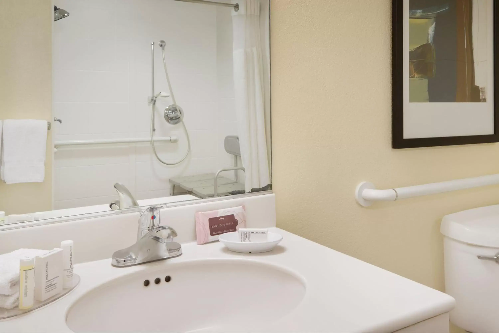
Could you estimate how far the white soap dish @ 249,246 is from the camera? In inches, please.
50.1 inches
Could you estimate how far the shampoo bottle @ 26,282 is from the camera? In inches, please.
40.2 inches
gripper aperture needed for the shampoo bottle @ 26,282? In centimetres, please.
2.6 centimetres
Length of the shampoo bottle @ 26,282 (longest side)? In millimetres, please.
90 millimetres
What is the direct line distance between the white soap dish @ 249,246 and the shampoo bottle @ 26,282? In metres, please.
0.457 metres
